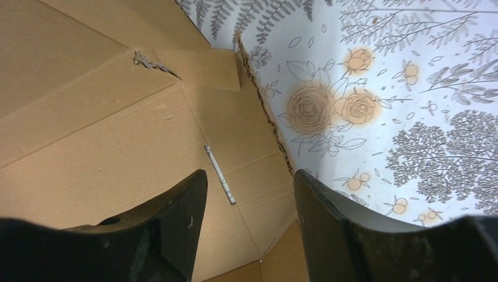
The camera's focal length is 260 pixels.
> A crop window starts centred on the image; to move it farther from the floral cloth at (377,69), should it slide left or right?
left
> If I pad the canvas so the floral cloth at (377,69) ends up centred, which side needs no padding, left or right?
left
> Turned upside down by a half turn, would the image show the box at (111,123) in its left half?
no
